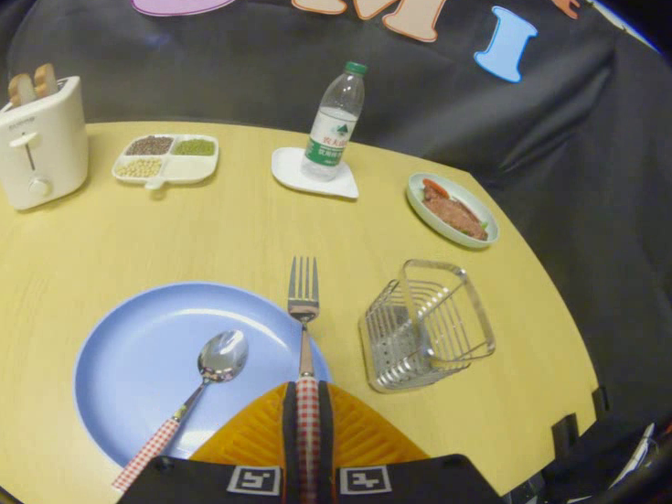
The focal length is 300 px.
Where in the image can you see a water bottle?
(334,121)

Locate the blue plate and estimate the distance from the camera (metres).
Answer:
[133,384], 0.175 metres

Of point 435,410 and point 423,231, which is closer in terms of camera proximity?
point 435,410

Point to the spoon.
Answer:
(206, 375)

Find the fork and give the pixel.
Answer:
(304,294)

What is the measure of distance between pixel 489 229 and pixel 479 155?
0.413 meters

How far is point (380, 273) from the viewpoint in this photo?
368mm

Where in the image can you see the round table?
(22,275)

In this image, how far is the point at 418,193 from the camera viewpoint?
0.540 m

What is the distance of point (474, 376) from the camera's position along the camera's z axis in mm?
288

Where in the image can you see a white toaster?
(38, 144)

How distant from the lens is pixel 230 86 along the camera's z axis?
52.4 cm

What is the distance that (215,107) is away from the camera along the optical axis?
557 millimetres

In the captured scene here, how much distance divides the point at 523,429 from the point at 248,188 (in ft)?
1.714

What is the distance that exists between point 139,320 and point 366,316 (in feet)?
0.697

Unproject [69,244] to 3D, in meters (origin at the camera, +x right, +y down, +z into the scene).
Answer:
(-0.312, -0.017, 0.249)

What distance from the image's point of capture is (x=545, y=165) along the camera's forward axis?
2.618 ft

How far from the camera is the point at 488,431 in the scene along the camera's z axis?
23.6 cm

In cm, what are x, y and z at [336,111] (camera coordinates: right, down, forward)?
(0.5, -23.4, 39.0)

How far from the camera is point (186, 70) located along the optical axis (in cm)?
46.4

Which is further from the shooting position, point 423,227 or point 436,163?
point 436,163

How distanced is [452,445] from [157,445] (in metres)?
0.260

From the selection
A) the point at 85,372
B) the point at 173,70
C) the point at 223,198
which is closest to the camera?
the point at 85,372
